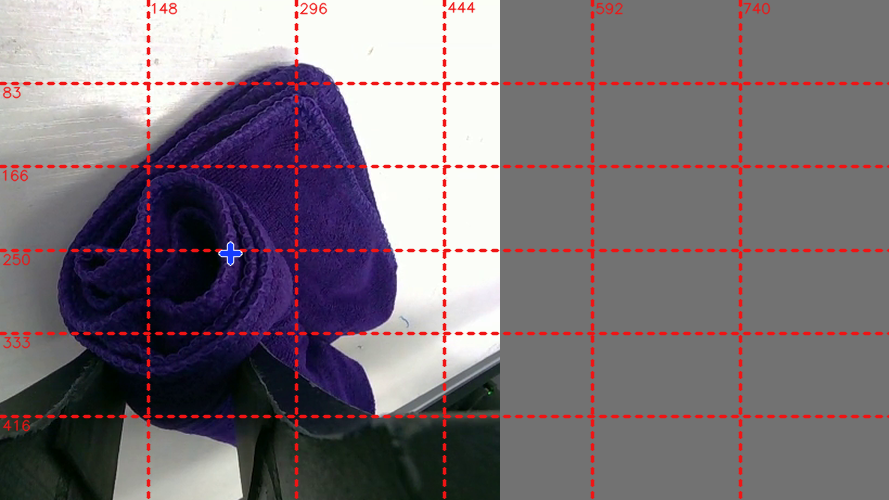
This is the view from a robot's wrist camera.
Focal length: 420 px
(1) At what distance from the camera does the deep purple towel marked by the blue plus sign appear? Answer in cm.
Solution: Somewhere near 10.9 cm.
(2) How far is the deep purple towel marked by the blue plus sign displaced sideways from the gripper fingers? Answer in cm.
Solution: My estimate is 1.5 cm right.
